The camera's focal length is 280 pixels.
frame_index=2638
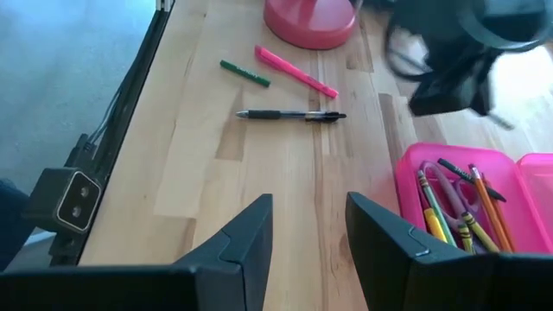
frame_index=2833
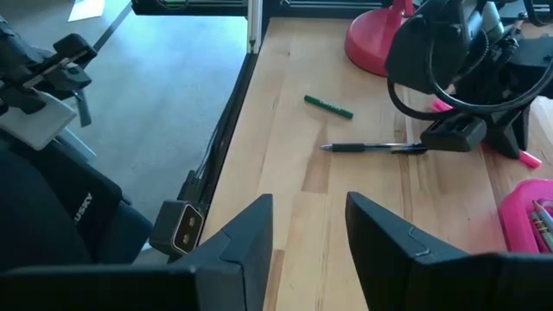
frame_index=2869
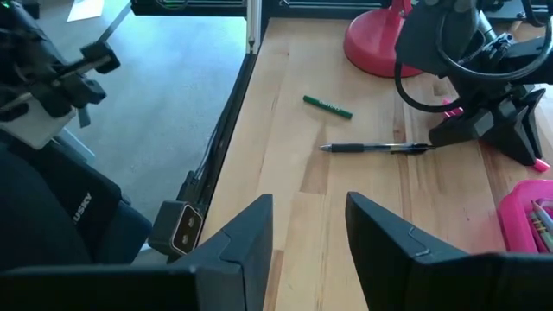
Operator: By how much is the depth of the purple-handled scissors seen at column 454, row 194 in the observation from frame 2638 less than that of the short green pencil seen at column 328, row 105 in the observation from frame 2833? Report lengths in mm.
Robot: 65 millimeters
